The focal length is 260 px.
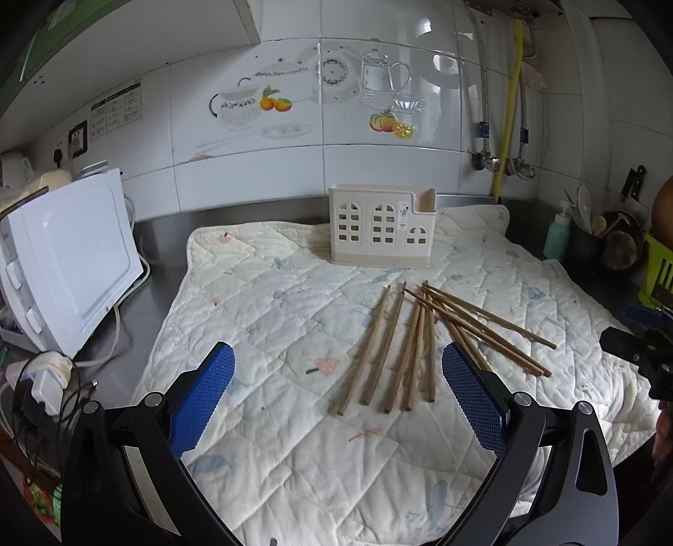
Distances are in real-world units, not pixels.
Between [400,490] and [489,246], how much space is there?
58.0 centimetres

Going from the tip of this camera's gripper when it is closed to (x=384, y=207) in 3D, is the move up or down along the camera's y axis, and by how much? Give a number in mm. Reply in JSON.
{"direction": "up", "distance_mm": 144}

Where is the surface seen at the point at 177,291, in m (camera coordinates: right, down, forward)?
(-0.318, 0.038, 0.438)

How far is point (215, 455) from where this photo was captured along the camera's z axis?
6.50 inches

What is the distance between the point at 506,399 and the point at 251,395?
234 mm

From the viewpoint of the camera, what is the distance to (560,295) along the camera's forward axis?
355mm

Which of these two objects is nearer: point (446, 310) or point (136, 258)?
point (446, 310)

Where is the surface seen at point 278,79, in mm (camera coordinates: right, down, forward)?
(-122, -386, 405)

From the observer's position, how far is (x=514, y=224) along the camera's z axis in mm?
618

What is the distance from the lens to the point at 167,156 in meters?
0.431

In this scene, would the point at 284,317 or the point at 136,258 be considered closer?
the point at 284,317

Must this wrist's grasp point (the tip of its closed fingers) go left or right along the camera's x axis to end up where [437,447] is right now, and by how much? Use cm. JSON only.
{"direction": "right", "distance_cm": 8.5}

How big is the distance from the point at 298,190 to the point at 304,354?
1.185 ft

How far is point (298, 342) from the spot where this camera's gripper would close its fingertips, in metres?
0.187

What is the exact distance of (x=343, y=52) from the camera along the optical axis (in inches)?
15.50

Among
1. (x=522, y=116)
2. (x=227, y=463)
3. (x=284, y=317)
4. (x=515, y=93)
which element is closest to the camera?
(x=227, y=463)

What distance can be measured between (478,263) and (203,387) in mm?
526

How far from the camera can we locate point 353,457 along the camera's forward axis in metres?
0.175

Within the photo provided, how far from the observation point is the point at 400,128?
49.2 centimetres

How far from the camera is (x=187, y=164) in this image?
45.1 centimetres

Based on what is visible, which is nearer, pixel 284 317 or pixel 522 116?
pixel 284 317

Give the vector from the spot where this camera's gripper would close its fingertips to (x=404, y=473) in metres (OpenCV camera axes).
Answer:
(0.052, 0.127, 0.026)

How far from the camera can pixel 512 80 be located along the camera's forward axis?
1.249 feet

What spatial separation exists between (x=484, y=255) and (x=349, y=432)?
484 mm

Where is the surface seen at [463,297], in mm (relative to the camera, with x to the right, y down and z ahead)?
(197, 40, 377)

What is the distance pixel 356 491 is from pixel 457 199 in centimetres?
60.2

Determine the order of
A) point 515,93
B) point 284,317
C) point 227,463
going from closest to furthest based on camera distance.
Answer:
point 227,463 → point 284,317 → point 515,93
